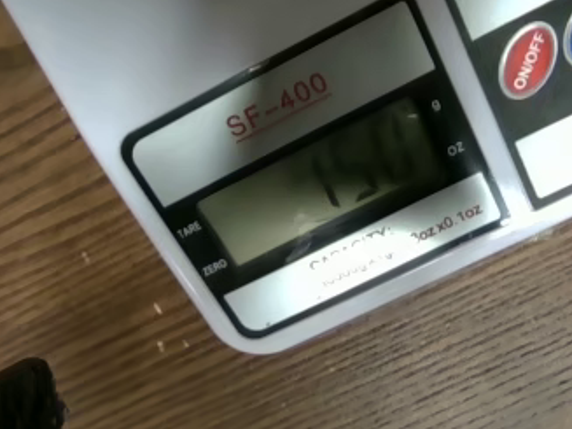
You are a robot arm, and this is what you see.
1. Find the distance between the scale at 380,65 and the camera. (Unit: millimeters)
Approximately 115 mm
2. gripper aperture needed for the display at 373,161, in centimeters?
Approximately 1.7 cm
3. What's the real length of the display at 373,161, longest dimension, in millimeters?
Approximately 51 mm
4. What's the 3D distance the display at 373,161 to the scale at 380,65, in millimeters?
Approximately 20 mm
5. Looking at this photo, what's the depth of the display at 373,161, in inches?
Approximately 4.8 in
